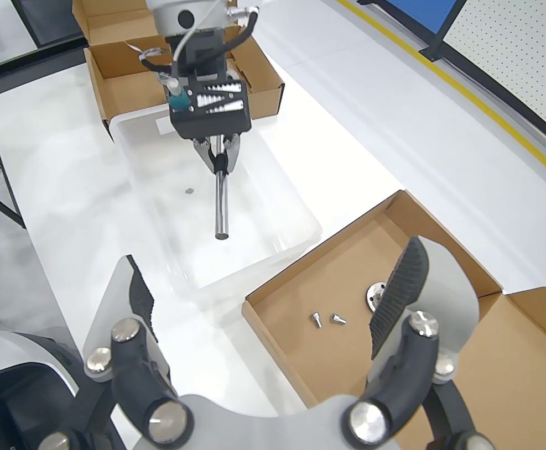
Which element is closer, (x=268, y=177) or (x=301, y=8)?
(x=268, y=177)

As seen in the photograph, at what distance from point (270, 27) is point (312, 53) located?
377 millimetres

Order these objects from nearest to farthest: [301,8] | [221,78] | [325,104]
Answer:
[221,78]
[325,104]
[301,8]

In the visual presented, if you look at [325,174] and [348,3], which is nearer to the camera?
[325,174]

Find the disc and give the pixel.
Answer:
[376,291]

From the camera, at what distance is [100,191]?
42.6 cm

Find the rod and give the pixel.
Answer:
(221, 203)

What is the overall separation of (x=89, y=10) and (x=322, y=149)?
2.069ft

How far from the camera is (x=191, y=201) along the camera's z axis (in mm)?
438

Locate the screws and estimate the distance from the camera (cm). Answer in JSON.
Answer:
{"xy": [338, 319], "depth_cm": 37.2}

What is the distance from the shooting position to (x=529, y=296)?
1.132ft

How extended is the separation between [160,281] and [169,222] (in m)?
0.09

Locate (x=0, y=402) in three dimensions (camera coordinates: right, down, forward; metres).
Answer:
(-0.589, 0.384, 0.534)

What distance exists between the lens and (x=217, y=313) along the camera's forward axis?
1.202 feet

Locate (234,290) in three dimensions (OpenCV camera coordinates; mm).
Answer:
(-58, 96, 382)

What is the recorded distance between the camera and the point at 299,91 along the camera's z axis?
596 millimetres

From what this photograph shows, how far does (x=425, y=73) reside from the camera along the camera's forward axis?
1.75 meters

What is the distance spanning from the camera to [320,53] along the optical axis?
1.71 m

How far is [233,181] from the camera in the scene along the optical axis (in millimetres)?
466

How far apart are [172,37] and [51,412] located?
0.77 m

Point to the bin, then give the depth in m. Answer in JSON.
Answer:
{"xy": [296, 221], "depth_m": 0.437}
